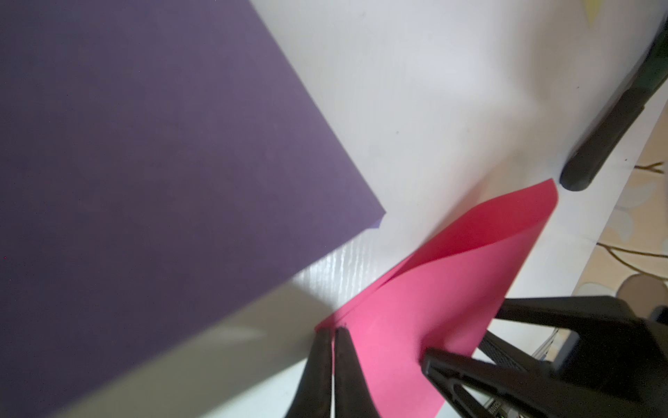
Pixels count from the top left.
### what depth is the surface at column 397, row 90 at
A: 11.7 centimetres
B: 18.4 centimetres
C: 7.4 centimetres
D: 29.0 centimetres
C

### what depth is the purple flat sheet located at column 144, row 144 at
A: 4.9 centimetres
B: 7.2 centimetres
A

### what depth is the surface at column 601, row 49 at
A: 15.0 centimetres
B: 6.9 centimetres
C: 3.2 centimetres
A

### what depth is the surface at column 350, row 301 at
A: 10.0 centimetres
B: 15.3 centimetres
A

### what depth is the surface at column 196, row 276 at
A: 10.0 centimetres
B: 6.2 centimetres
B

